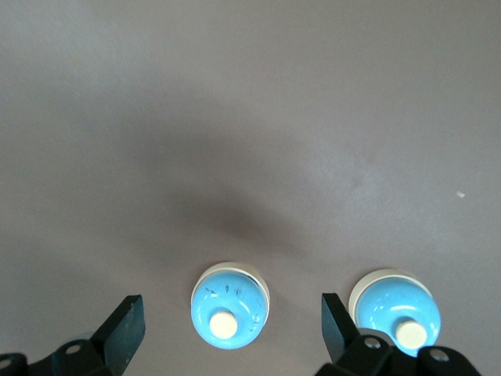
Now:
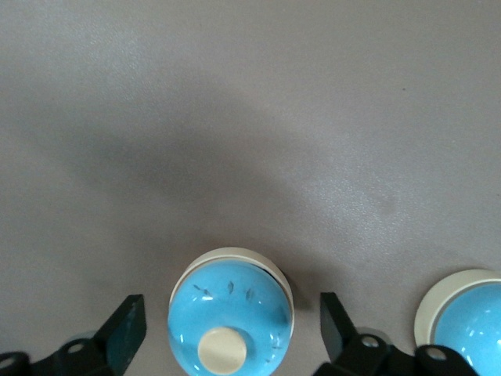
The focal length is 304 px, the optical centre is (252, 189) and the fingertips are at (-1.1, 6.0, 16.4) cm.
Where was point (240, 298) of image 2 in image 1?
[232, 294]
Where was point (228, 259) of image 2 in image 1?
[225, 271]
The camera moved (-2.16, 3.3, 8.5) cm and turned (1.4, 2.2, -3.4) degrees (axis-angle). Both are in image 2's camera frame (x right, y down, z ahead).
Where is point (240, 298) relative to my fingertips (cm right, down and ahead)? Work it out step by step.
Match in image 1: (232, 294)
Lens distortion: small
With the camera's turn undone = (232, 294) rotated by (-1.4, -2.2, 3.4) degrees = (214, 301)
Parallax in x = 214 - 240 = -26 px
Pixels from centre = 214 - 252 = -38 px
Depth = (focal length * move right - pixels from centre * move ahead) / parallax = (304 * (-2.16) - (-38) * 8.5) / (-26) = (-656.64 - (-323)) / (-26) = -333.64 / (-26) = 12.8 cm
Right of the camera = (x - centre x) * depth / focal length = (240 - 252) * 12.8 / 304 = -0.5 cm
Down from the camera = (y - centre y) * depth / focal length = (298 - 189) * 12.8 / 304 = 4.6 cm
Offset = (right, down, depth) - fingertips = (-0.5, 4.6, 12.8) - (-1.1, 6.0, 16.4) = (0.6, -1.4, -3.6) cm
Is that point where the fingertips would close? maybe
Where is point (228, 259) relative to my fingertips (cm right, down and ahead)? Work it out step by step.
Match in image 1: (225, 271)
Lens distortion: small
With the camera's turn undone = (225, 271) rotated by (-1.4, -2.2, 3.4) degrees = (208, 277)
Parallax in x = 208 - 228 = -20 px
Pixels from centre = 208 - 252 = -44 px
Depth = (focal length * move right - pixels from centre * move ahead) / parallax = (304 * (-2.16) - (-44) * 8.5) / (-20) = (-656.64 - (-374)) / (-20) = -282.64 / (-20) = 14.1 cm
Right of the camera = (x - centre x) * depth / focal length = (228 - 252) * 14.1 / 304 = -1.1 cm
Down from the camera = (y - centre y) * depth / focal length = (259 - 189) * 14.1 / 304 = 3.2 cm
Offset = (right, down, depth) - fingertips = (-1.1, 3.2, 14.1) - (-1.1, 6.0, 16.4) = (0.0, -2.8, -2.3) cm
Is that point where the fingertips would close? no
